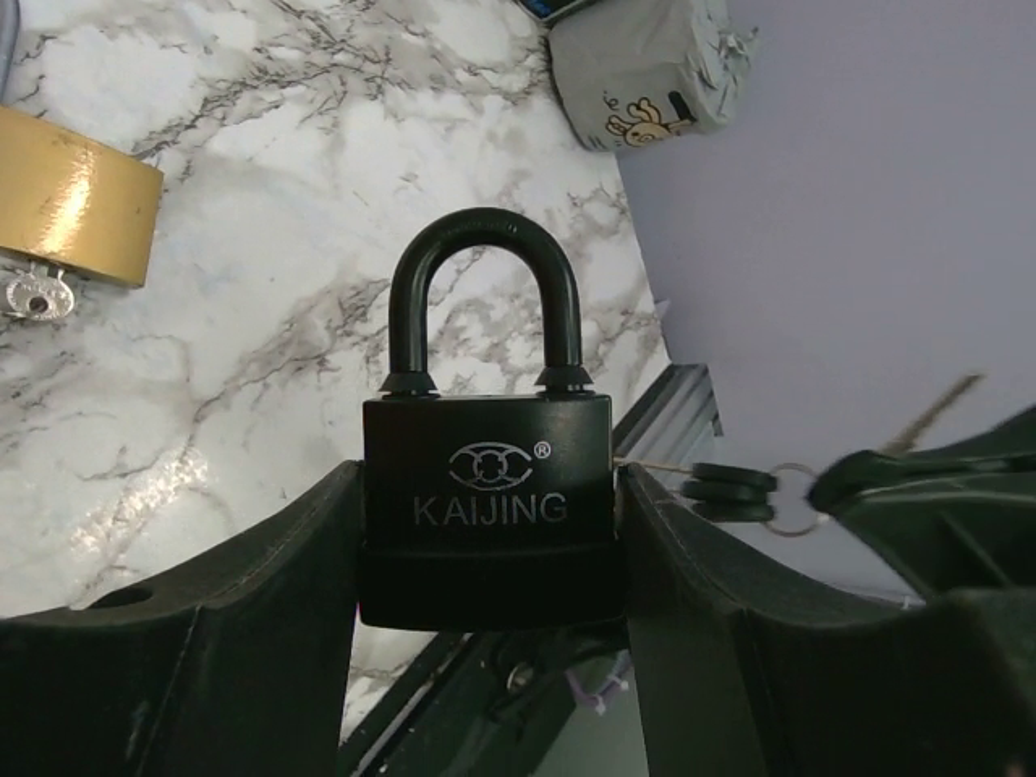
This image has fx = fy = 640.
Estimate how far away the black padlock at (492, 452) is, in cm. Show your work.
Physical size ≈ 8.6 cm
Endpoints: (492, 209), (492, 628)
Size in pixels = 628 − 209 = 419 px
Distance = focal length × physical size ÷ size in pixels = 640 × 8.6 ÷ 419 = 13.1 cm
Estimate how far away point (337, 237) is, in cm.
34.6
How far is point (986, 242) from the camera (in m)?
0.50
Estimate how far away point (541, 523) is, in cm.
12.6
